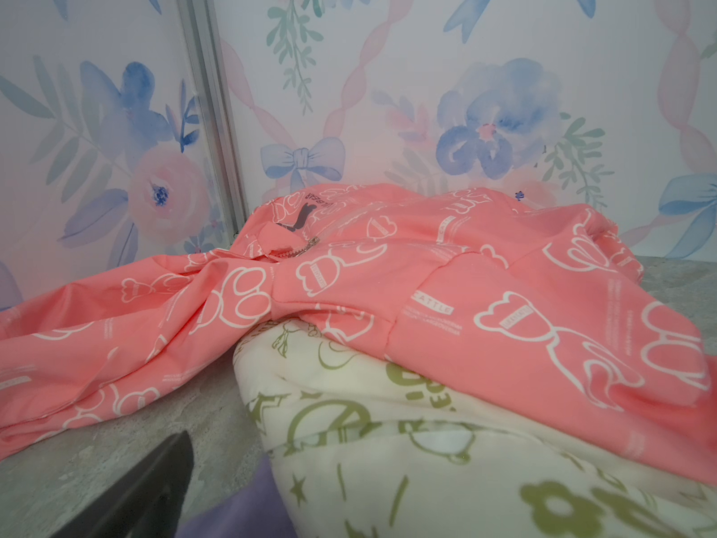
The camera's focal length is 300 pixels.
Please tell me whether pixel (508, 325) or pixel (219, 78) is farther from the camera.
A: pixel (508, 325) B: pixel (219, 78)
B
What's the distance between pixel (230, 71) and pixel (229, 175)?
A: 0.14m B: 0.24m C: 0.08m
A
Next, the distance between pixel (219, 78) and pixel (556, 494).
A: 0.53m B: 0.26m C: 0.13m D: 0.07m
A
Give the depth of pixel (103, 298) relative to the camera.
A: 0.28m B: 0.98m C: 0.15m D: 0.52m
A
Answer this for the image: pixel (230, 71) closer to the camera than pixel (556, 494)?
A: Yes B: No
B
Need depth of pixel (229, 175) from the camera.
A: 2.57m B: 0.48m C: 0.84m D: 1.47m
B
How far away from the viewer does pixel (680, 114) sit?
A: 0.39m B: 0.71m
A
